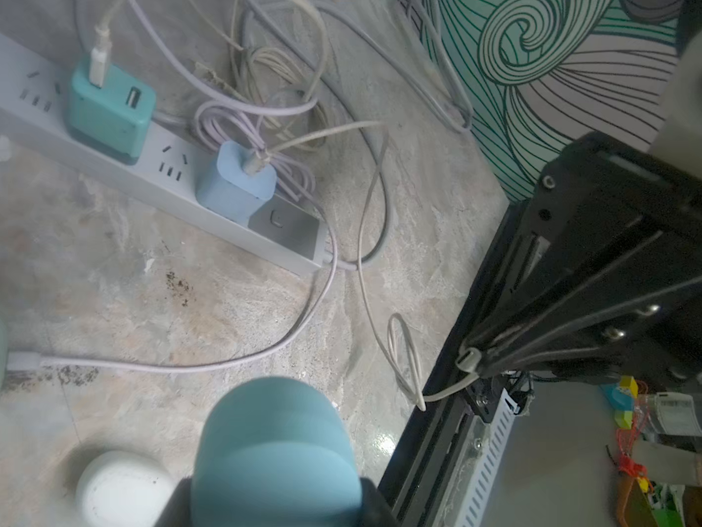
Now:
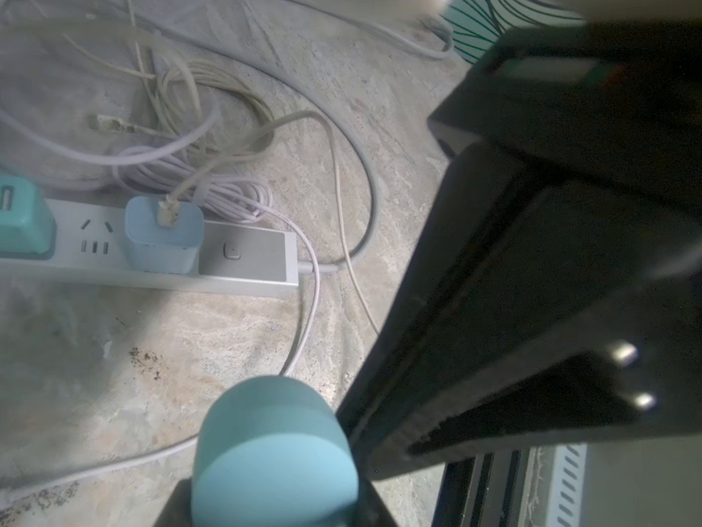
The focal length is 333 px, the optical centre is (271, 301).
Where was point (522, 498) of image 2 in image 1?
[441, 499]
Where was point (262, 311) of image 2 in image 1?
[281, 281]
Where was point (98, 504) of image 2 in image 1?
[110, 395]
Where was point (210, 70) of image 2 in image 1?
[286, 64]
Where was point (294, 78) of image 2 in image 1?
[349, 100]
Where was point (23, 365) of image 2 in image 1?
[73, 251]
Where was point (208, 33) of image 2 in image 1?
[291, 33]
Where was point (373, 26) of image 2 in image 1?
[417, 85]
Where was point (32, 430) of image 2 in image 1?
[69, 311]
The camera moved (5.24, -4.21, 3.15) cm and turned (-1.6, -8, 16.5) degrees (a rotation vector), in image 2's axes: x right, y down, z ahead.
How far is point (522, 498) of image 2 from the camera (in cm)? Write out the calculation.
In image 1: (441, 499)
Lens distortion: small, but non-square pixels can throw off triangulation
Depth ≈ 29.6 cm
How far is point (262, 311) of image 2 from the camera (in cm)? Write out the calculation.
In image 1: (281, 281)
Lens distortion: small
With the camera's turn undone = (281, 281) rotated by (1.6, 8, -16.5) degrees = (320, 263)
Shift in x = 320 - 262 = 58 px
Pixels from centre = 320 - 271 = 49 px
Depth = (focal length * move right - pixels from centre * move ahead) / shift = (333 * 5.24 - 49 * 3.15) / 58 = (1744.92 - 154.35) / 58 = 1590.57 / 58 = 27.4 cm
